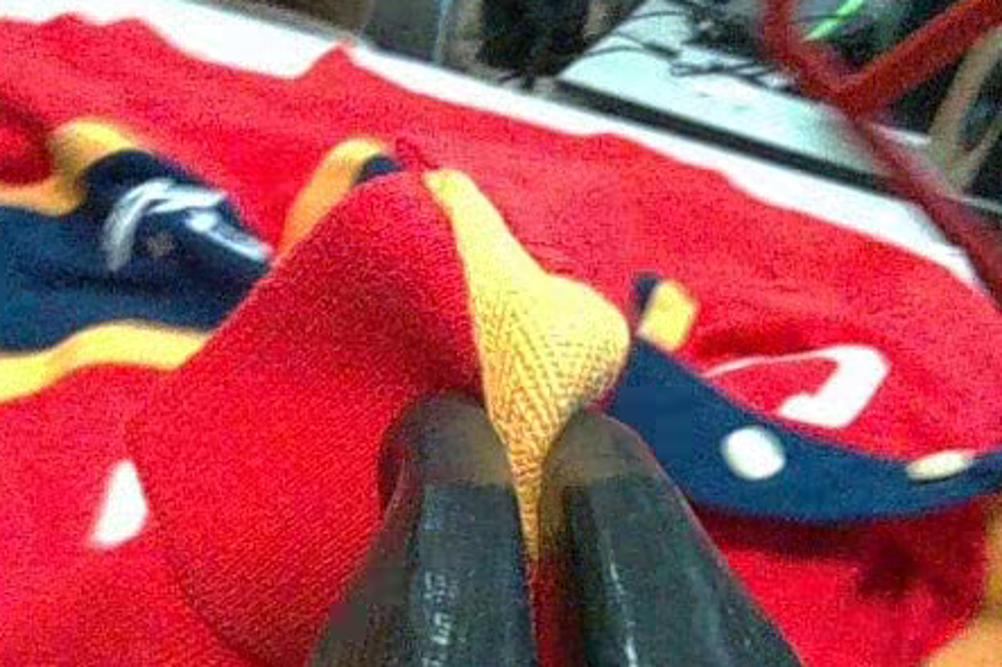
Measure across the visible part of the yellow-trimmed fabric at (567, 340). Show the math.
Real size ≈ 1.6 cm
Opposite edges: (481, 363), (626, 325)
Size in pixels = √((626 - 481)² + (363 - 325)²) = 150 px
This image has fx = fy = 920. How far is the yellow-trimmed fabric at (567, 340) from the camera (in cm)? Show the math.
Depth = focal length × real size / size in pixels = 920 × 1.6 / 150 = 9.8 cm
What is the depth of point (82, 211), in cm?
29.2
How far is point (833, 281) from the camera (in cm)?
46.4
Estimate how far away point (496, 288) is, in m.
0.098
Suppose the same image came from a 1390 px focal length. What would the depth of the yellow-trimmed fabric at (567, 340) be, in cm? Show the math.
Depth = focal length × real size / size in pixels = 1390 × 1.6 / 150 = 14.8 cm
